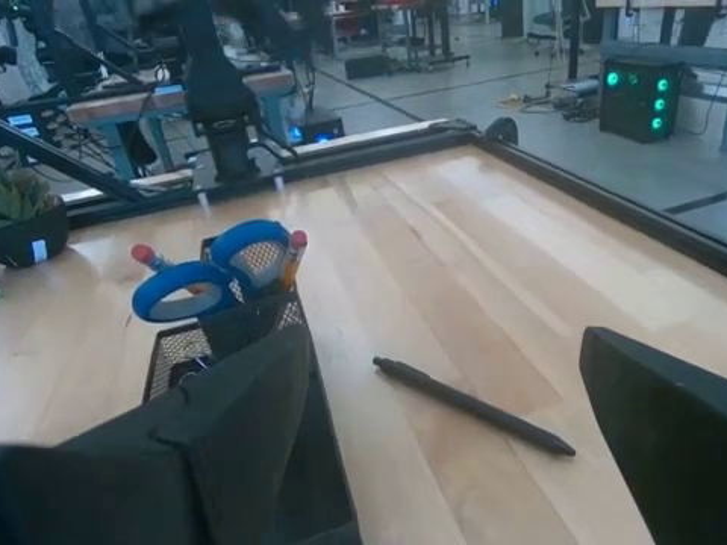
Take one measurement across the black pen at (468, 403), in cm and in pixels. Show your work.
Physical size ≈ 14.8 cm
Opposite edges: (373, 358), (574, 454)
Apparent size = √((574 - 373)² + (454 - 358)²) = 223 px
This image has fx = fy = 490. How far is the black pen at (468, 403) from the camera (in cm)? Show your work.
Depth = focal length × physical size / apparent size = 490 × 14.8 / 223 = 32.5 cm
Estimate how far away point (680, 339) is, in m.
0.346
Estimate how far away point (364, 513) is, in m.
0.255
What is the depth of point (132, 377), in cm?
37.5
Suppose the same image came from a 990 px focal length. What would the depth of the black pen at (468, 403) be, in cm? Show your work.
Depth = focal length × physical size / apparent size = 990 × 14.8 / 223 = 65.7 cm
